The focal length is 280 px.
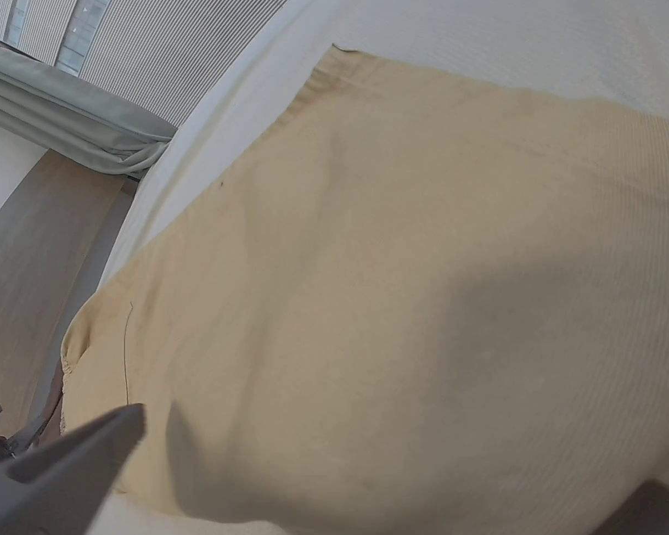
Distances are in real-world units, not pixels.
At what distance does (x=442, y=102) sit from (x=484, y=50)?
0.129 feet

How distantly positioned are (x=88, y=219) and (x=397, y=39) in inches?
46.54

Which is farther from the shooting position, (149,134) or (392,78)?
(149,134)

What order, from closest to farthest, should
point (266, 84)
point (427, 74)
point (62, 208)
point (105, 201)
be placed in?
point (427, 74), point (266, 84), point (62, 208), point (105, 201)

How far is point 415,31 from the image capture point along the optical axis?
145 millimetres

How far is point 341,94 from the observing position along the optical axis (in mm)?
158

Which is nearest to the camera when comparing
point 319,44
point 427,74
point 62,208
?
point 427,74

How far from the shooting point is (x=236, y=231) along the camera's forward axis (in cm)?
15.6

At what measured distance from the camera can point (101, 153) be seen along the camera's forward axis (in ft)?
2.745

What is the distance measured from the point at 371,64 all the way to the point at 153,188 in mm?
701

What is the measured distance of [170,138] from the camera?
0.993m

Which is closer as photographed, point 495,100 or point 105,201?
point 495,100

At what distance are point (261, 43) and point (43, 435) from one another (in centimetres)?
87.0

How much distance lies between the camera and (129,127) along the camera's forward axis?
2.815 ft

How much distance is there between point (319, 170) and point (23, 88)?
4.395 feet

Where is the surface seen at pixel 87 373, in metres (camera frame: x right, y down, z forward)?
(-0.223, 0.103, 0.190)

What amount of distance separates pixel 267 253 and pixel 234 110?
343 mm

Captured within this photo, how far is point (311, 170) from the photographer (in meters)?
0.138

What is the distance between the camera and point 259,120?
0.259 m

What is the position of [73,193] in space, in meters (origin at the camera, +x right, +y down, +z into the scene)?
(-1.013, -0.304, 0.797)

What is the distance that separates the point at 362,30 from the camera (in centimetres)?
19.3

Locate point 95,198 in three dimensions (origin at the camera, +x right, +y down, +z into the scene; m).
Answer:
(-0.949, -0.287, 0.869)
